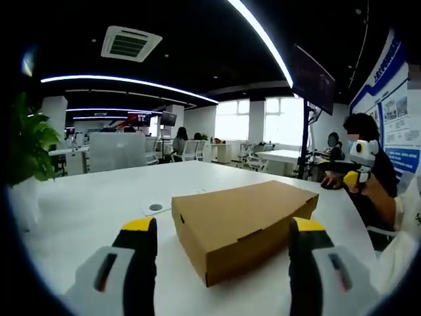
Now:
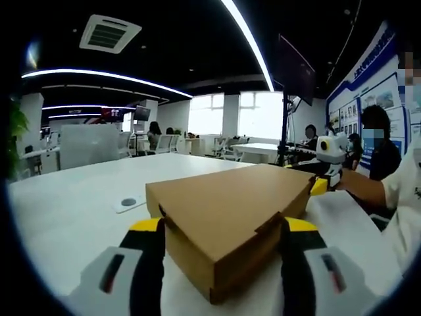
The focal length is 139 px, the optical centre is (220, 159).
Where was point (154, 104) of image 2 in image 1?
[181, 109]
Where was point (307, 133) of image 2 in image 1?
[329, 142]
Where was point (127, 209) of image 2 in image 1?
[154, 213]
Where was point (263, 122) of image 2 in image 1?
[288, 129]
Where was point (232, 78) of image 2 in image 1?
[257, 84]
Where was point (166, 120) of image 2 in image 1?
[193, 124]
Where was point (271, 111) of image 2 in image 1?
[296, 117]
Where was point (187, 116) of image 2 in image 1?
[213, 121]
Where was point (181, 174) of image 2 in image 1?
[203, 184]
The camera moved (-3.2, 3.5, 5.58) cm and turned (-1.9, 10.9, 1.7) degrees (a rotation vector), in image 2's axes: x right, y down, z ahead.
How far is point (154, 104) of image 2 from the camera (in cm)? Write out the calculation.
In image 1: (181, 109)
Lens distortion: too large to triangulate
Estimated depth ≈ 565.6 cm
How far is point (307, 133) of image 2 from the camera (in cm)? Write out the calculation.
In image 1: (329, 142)
Lens distortion: too large to triangulate
Estimated depth ≈ 215.1 cm
